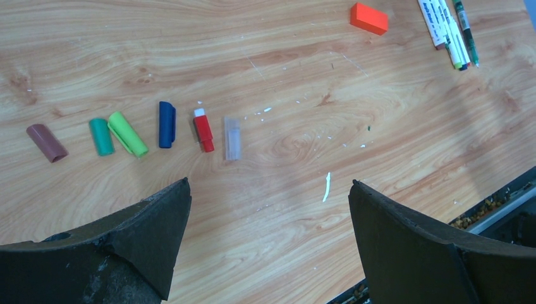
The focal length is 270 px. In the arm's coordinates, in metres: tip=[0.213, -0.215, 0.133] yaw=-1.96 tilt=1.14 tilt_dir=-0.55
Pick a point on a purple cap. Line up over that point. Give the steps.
Purple cap: pixel (38, 131)
Going straight down, the gripper lands at: (227, 198)
Error right in the picture ≈ -0.153 m
Error up in the picture ≈ 0.045 m
Picture right, in the arm's axes = (cos(yaw), sin(yaw)) = (cos(-1.96), sin(-1.96)) = (-0.379, -0.925)
Picture up, in the arm's axes = (-sin(yaw), cos(yaw)) = (0.925, -0.379)
Move = error right × picture right + error up × picture up = -0.153 × (-0.379, -0.925) + 0.045 × (0.925, -0.379) = (0.100, 0.124) m
Target = tip + move = (0.213, -0.215) + (0.100, 0.124) = (0.313, -0.091) m
Distance to move = √(0.100² + 0.124²) = 0.159 m
Lined up to begin with (within 0.02 m)? 0.159 ≥ 0.02, so no
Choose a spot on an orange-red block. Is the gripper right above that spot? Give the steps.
Orange-red block: pixel (369, 19)
Going straight down, the gripper lands at: (227, 198)
Error right in the picture ≈ 0.167 m
Error up in the picture ≈ 0.231 m
Picture right, in the arm's axes = (cos(yaw), sin(yaw)) = (cos(-1.96), sin(-1.96)) = (-0.379, -0.925)
Picture up, in the arm's axes = (-sin(yaw), cos(yaw)) = (0.925, -0.379)
Move = error right × picture right + error up × picture up = 0.167 × (-0.379, -0.925) + 0.231 × (0.925, -0.379) = (0.150, -0.242) m
Target = tip + move = (0.213, -0.215) + (0.150, -0.242) = (0.363, -0.457) m
Distance to move = √(0.150² + (-0.242)²) = 0.285 m
Lined up (within 0.02 m)? 0.285 ≥ 0.02, so no
